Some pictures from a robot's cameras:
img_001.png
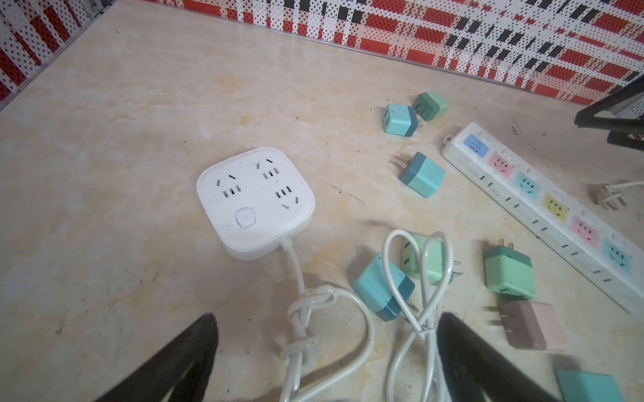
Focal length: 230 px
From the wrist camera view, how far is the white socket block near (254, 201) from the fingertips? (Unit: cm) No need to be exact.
15 cm, roughly.
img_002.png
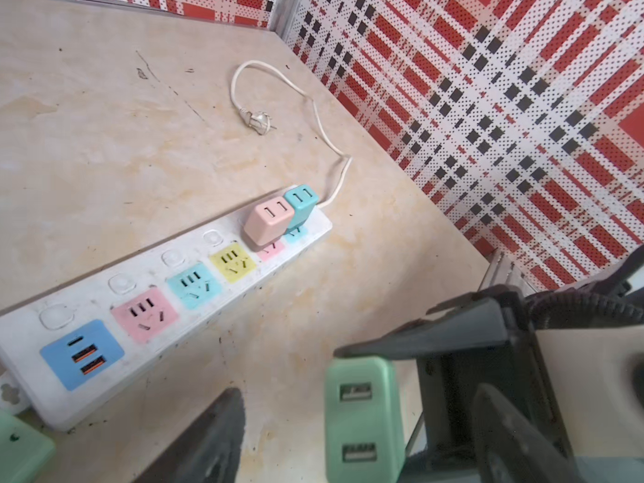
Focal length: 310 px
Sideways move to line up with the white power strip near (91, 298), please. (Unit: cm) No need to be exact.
Roughly 20 cm to the left.
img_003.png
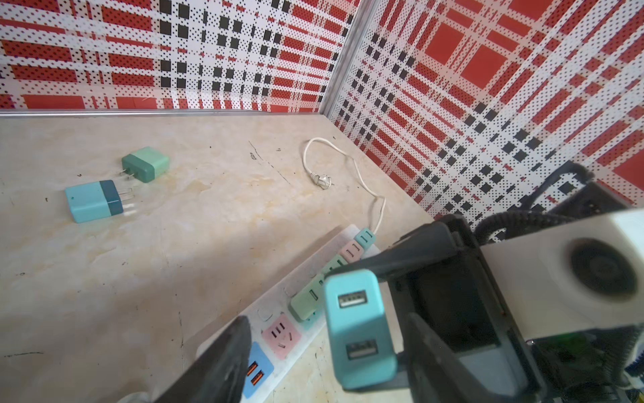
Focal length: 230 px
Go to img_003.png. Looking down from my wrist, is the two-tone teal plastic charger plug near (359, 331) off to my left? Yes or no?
no
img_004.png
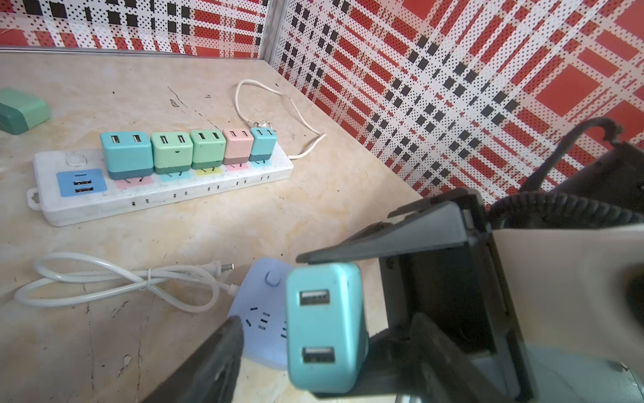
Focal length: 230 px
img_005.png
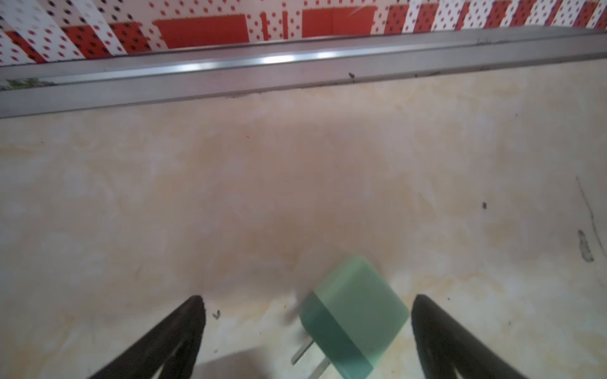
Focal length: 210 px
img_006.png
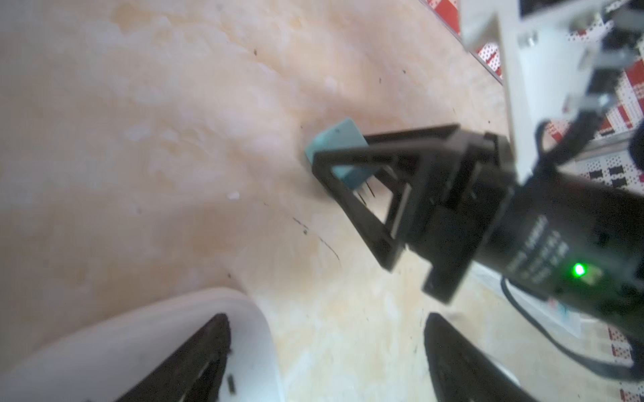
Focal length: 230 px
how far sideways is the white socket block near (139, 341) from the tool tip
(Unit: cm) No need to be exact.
Looks like 7 cm to the left.
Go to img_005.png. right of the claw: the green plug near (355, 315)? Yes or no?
yes
